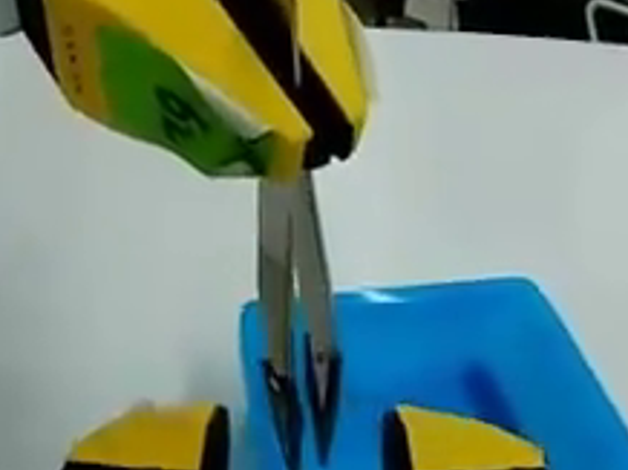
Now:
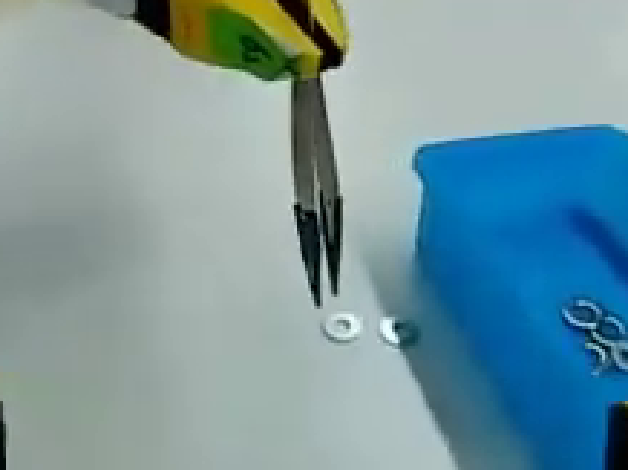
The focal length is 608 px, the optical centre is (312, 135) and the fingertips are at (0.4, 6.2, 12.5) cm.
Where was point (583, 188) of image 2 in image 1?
[485, 347]
